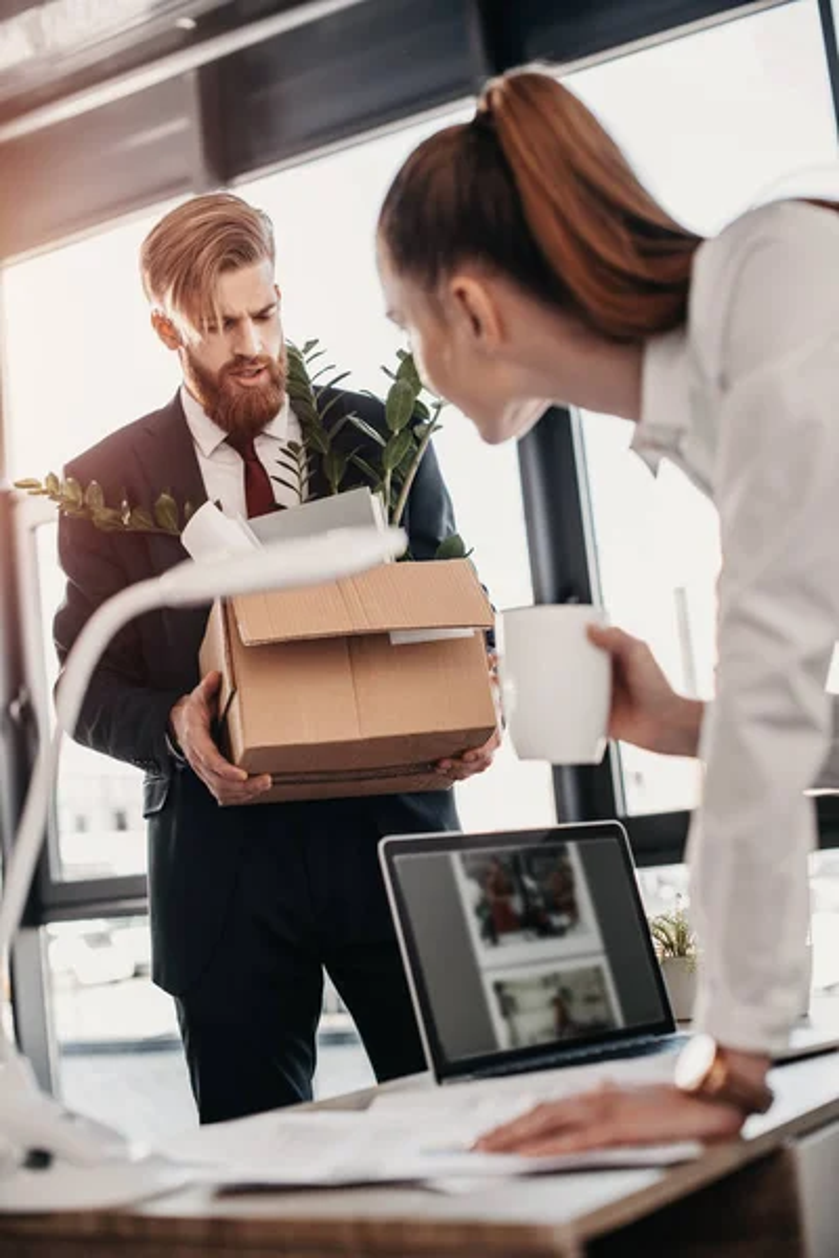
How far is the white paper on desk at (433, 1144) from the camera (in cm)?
103.8
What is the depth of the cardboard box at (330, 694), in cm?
179.5
